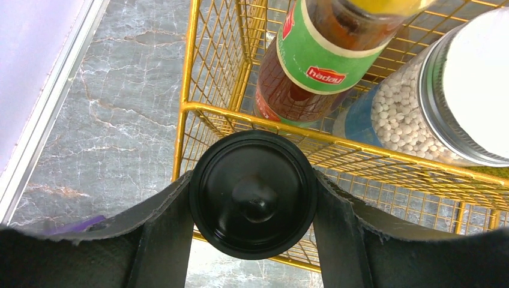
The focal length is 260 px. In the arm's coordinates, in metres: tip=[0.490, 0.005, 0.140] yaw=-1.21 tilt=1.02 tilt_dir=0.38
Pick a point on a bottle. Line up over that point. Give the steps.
Bottle: pixel (336, 33)
Where the gripper would land: (254, 178)
Offset right in the image: about 0.028 m
Offset up in the image: about 0.042 m
Image right, in the arm's axes = (cos(yaw), sin(yaw)) = (cos(-1.21), sin(-1.21)) = (0.353, -0.936)
Image up, in the arm's axes = (-sin(yaw), cos(yaw)) = (0.936, 0.353)
Move = offset right * image right + offset up * image up = 0.028 * (0.353, -0.936) + 0.042 * (0.936, 0.353) = (0.049, -0.011) m
New position = tip + move = (0.490, 0.005) + (0.049, -0.011) = (0.539, -0.006) m
Distance to move = sqrt(0.049^2 + (-0.011)^2) = 0.050 m
Already lined up (within 0.02 m)? 0.050 >= 0.02, so no
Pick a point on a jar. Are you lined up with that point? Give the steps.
Jar: pixel (430, 115)
Where the gripper would land: (254, 178)
Offset right in the image: about 0.070 m
Offset up in the image: about 0.024 m
Image right, in the arm's axes = (cos(yaw), sin(yaw)) = (cos(-1.21), sin(-1.21)) = (0.353, -0.936)
Image up, in the arm's axes = (-sin(yaw), cos(yaw)) = (0.936, 0.353)
Move = offset right * image right + offset up * image up = 0.070 * (0.353, -0.936) + 0.024 * (0.936, 0.353) = (0.047, -0.057) m
New position = tip + move = (0.490, 0.005) + (0.047, -0.057) = (0.537, -0.052) m
Distance to move = sqrt(0.047^2 + (-0.057)^2) = 0.074 m
Lined up (within 0.02 m)? 0.074 >= 0.02, so no
